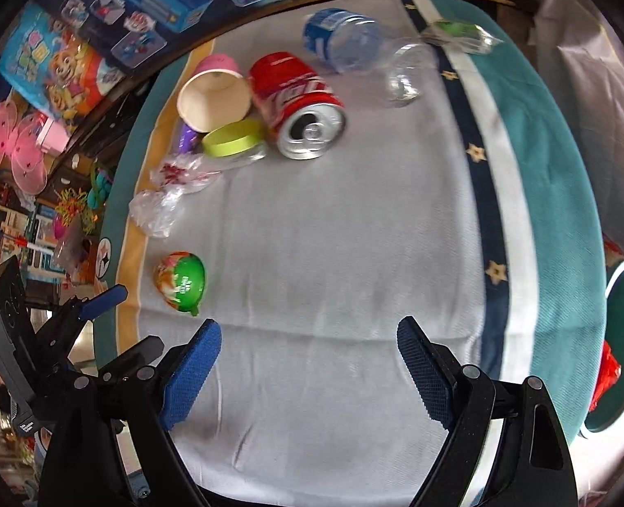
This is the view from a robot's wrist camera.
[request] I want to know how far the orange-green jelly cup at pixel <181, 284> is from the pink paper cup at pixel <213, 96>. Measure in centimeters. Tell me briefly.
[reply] 21.9 cm
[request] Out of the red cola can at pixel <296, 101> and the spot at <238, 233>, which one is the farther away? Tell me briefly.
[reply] I think the spot at <238, 233>.
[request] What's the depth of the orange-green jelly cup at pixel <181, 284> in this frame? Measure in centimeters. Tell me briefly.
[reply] The orange-green jelly cup at pixel <181, 284> sits about 18.5 cm away.
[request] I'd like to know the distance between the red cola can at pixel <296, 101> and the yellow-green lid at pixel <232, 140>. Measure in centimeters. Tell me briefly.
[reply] It comes to 6.7 cm.
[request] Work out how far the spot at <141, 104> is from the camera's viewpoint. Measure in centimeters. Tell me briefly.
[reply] 56.1 cm from the camera.
